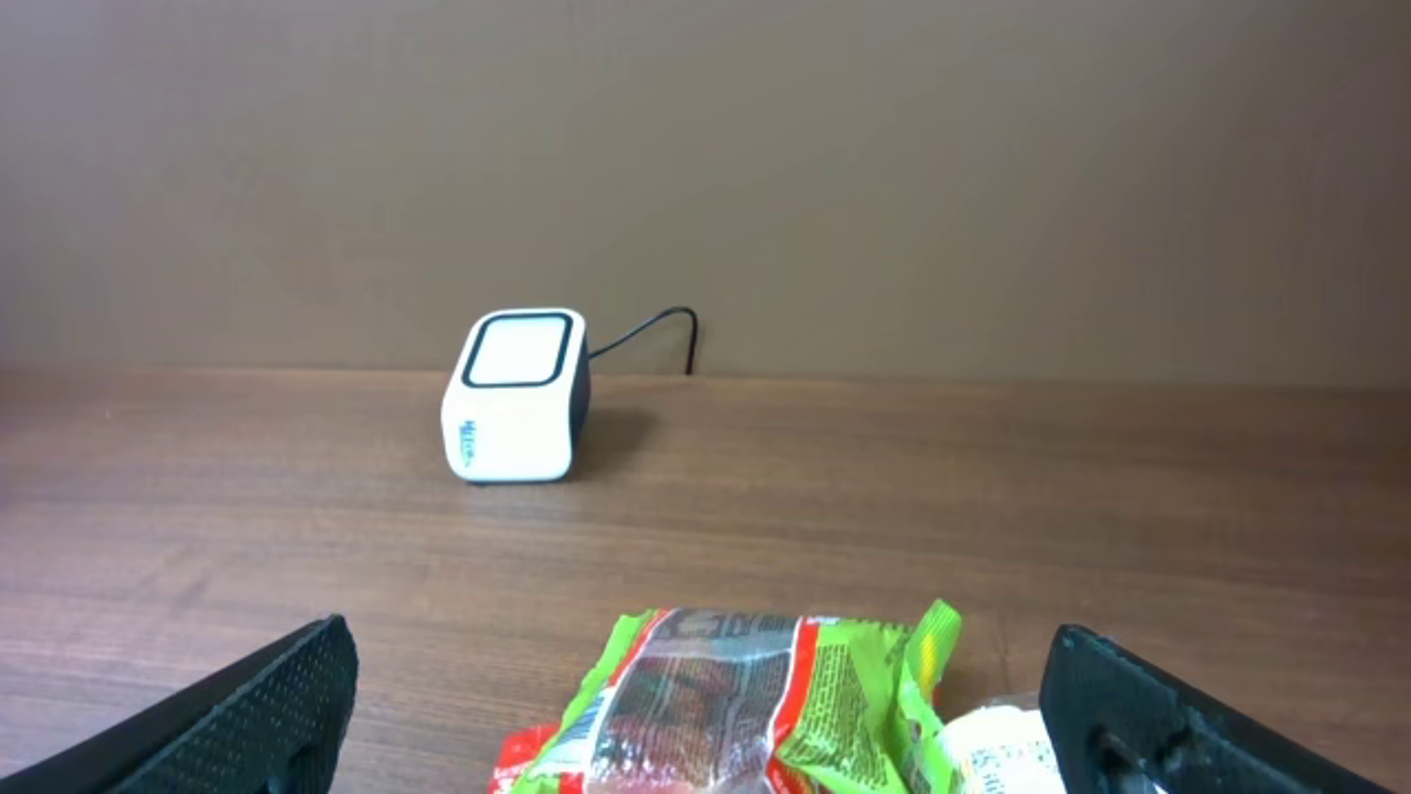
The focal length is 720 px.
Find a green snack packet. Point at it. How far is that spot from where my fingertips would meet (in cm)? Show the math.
Where the fingertips would meet: pixel (697, 657), depth ~ 9.5 cm
Green snack packet: pixel (733, 702), depth ~ 25.4 cm
Forward = object depth - fingertip depth = 25.4 - 9.5 = 15.9 cm
Right of the fingertips ~ 1.2 cm
Down from the fingertips ~ 7.5 cm
Total distance = sqrt(forward**2 + right**2 + down**2) = sqrt(15.9**2 + 1.2**2 + 7.5**2) = 17.6 cm
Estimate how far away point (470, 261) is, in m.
0.640
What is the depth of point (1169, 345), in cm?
57.3
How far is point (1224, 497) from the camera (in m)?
0.441
